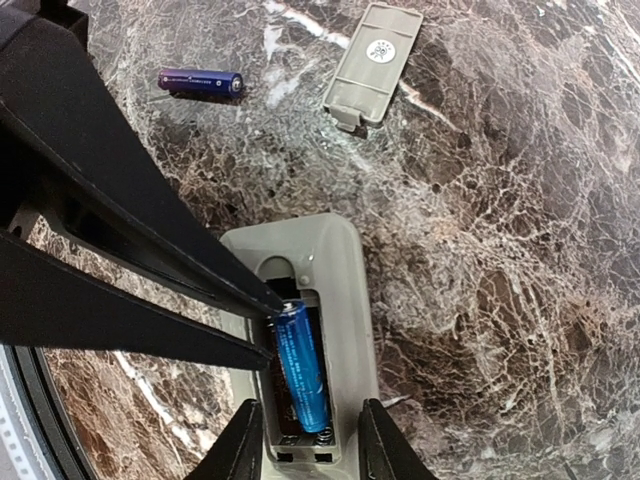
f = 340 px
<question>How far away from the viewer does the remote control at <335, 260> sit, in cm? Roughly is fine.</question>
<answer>It's roughly 10 cm from the lens.</answer>
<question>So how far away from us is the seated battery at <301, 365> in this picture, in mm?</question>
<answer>The seated battery at <301, 365> sits about 91 mm away.</answer>
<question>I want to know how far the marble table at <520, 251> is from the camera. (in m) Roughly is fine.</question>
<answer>0.10 m.</answer>
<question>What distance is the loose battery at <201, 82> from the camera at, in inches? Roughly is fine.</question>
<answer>The camera is 5 in from the loose battery at <201, 82>.</answer>
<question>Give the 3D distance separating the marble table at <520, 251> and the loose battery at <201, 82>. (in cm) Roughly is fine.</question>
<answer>Approximately 14 cm.</answer>
